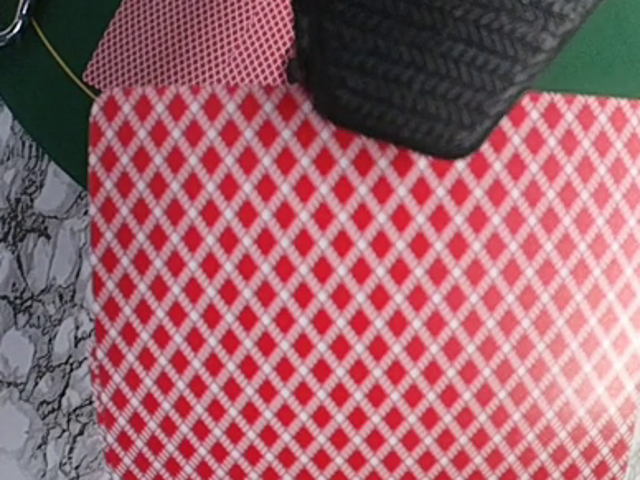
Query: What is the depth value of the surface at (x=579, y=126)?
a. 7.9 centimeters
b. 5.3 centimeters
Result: b. 5.3 centimeters
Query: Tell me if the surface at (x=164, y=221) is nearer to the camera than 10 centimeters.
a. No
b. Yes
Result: b. Yes
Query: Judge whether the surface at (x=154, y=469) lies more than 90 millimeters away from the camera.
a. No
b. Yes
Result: a. No
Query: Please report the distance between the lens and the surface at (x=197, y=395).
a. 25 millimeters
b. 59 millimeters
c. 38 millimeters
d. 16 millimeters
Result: b. 59 millimeters
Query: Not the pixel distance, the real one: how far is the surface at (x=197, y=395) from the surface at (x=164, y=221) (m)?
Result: 0.019 meters
